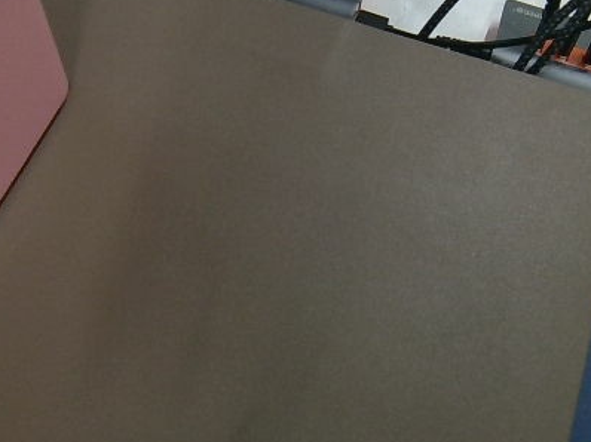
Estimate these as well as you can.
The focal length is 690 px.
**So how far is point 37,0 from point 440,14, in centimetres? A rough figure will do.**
21 centimetres

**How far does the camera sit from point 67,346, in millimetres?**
It's about 255 millimetres away.

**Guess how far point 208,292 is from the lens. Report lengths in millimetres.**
I'd say 263 millimetres.

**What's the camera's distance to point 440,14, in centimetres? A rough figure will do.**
The depth is 35 centimetres.

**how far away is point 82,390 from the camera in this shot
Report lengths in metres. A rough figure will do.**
0.25 metres.

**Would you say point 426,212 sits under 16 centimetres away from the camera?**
No

